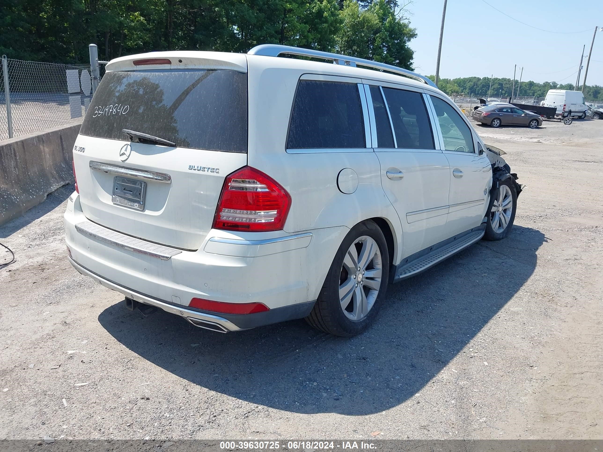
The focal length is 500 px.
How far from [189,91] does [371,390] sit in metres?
2.20

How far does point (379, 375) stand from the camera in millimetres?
3371

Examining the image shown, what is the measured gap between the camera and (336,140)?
3.52 meters

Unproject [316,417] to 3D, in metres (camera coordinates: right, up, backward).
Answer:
(0.09, -1.11, -2.92)

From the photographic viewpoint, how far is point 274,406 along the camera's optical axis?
3.00m

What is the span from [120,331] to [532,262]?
459 cm

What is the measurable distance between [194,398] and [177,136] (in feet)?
5.24

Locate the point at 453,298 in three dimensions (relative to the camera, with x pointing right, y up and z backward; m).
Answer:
(1.43, -0.69, -4.75)

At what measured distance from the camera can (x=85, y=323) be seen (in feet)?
12.9

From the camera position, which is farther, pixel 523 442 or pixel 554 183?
pixel 554 183

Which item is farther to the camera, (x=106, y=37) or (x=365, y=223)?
(x=106, y=37)

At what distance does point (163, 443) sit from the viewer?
264 centimetres

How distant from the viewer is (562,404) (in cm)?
315

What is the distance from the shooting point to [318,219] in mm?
3207

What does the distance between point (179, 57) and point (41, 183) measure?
5.13 metres

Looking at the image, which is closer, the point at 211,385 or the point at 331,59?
the point at 211,385

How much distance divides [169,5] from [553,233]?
2888cm

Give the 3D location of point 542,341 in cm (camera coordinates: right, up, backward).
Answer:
(190, -91, -396)

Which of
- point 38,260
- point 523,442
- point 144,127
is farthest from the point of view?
point 38,260

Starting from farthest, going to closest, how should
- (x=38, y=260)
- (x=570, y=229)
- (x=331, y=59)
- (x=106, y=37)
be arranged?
(x=106, y=37) → (x=570, y=229) → (x=38, y=260) → (x=331, y=59)

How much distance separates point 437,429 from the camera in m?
2.86

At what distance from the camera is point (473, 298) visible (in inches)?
187

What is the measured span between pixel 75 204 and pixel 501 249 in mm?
4956
